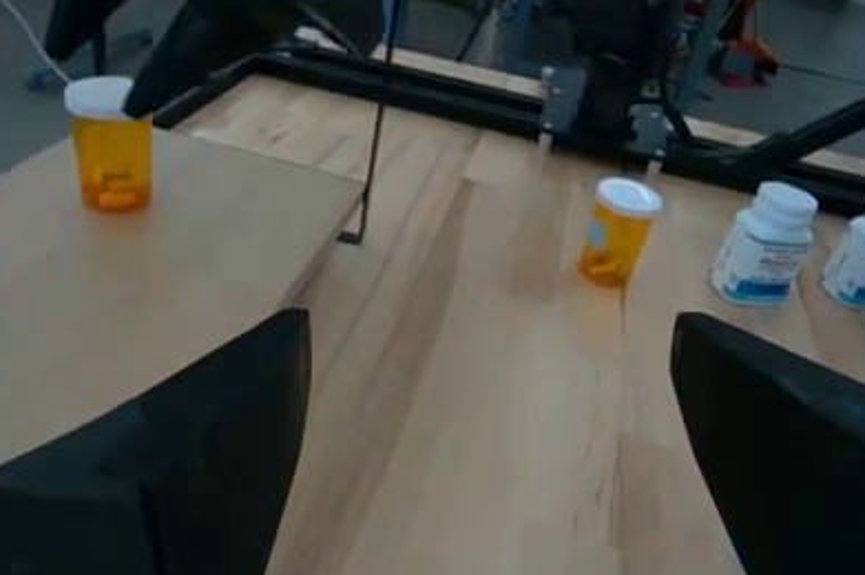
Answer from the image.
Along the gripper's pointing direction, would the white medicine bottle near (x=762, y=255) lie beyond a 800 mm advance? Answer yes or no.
no

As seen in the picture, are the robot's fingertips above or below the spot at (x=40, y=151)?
below

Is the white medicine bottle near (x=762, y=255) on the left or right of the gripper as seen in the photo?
right

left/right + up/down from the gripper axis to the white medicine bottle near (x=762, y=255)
right 213 mm, then down 134 mm

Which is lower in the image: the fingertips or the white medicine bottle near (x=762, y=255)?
the fingertips

